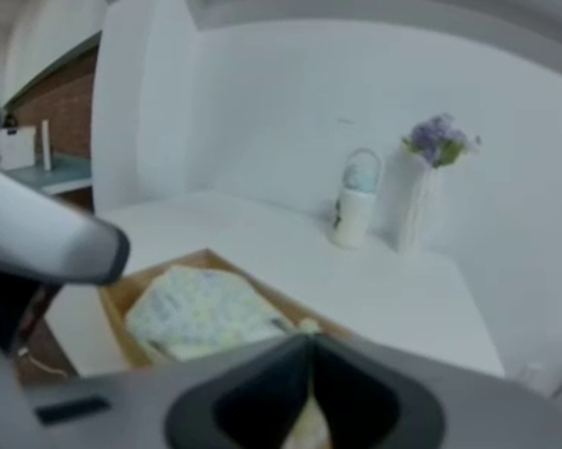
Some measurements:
> Give an estimate of the distance between pixel (438, 103) and the spot at (354, 207).
347mm
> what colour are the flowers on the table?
purple, maybe lavender
> Guess how far pixel (217, 246) is from the lens.
430mm
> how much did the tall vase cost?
can't tell from the photo
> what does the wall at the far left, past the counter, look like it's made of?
brick
